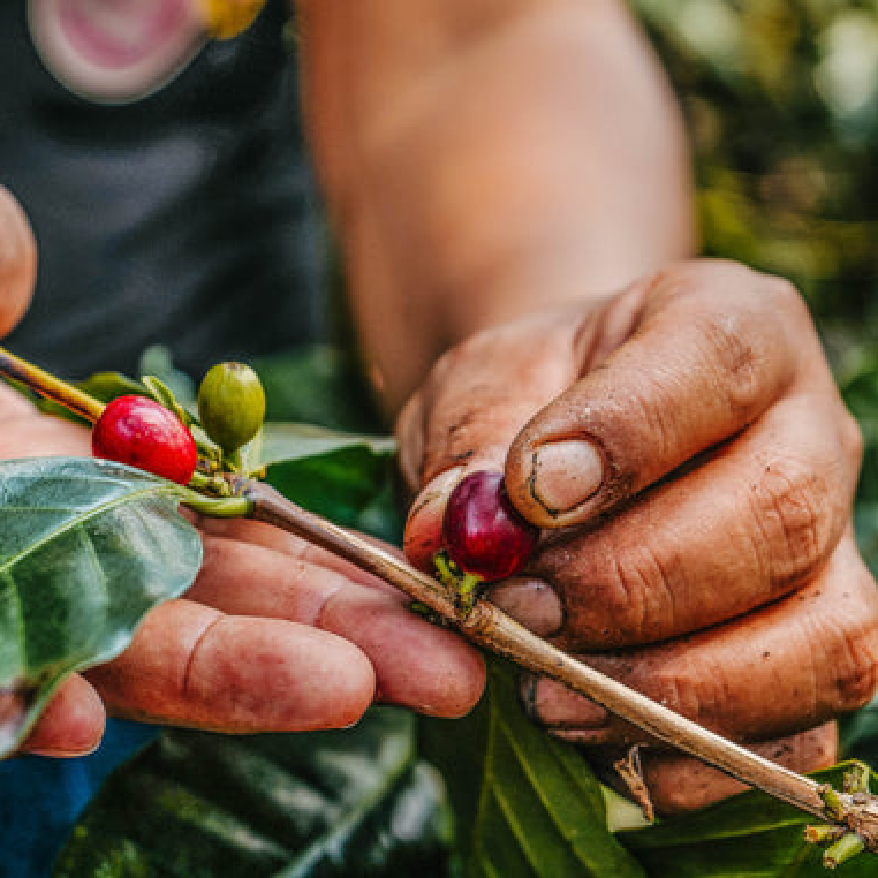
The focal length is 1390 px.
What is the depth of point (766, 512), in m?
0.208
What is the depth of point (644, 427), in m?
0.203
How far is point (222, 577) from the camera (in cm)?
21.6
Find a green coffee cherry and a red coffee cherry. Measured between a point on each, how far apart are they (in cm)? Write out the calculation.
Green coffee cherry: at (231, 404), depth ≈ 19.7 cm
Red coffee cherry: at (485, 528), depth ≈ 19.3 cm
Gap in the image plane ≈ 3.9 cm
Depth gap = 19.7 − 19.3 = 0.4 cm
Distance = √(gap in the image plane² + depth gap²) = √(3.9² + 0.4²) = 3.9 cm
